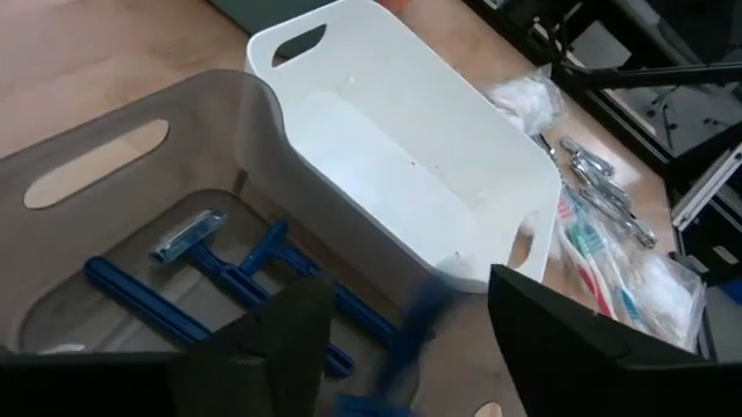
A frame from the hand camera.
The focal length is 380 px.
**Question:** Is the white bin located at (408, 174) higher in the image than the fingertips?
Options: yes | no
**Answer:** yes

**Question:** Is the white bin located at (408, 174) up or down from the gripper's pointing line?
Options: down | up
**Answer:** down

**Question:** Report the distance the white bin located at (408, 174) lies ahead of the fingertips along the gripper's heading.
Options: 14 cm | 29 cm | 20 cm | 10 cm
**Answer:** 20 cm

